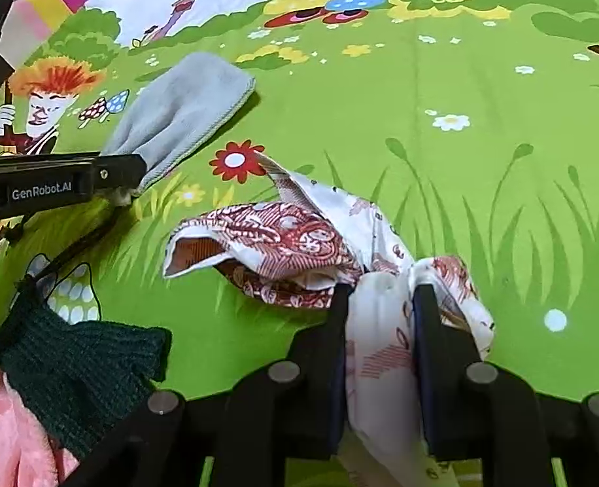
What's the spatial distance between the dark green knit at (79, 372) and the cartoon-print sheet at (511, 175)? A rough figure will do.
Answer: 23 cm.
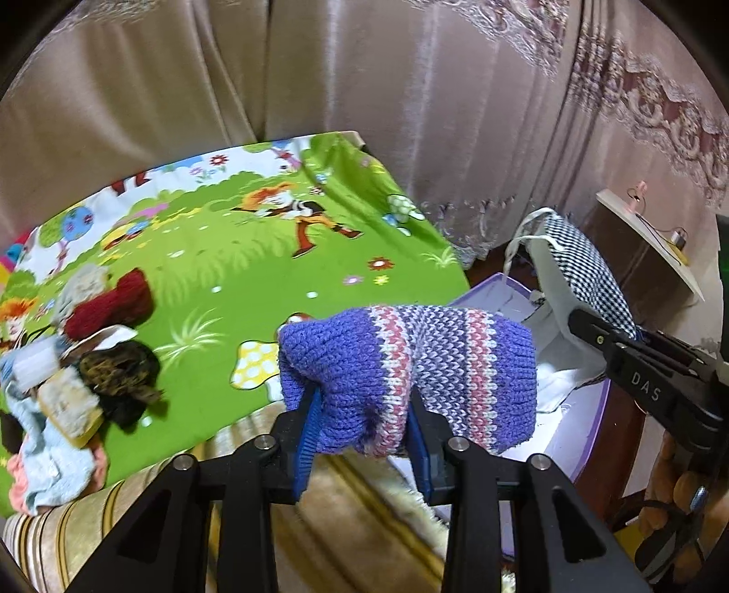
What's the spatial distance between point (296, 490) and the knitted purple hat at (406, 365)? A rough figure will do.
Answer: 6 cm.
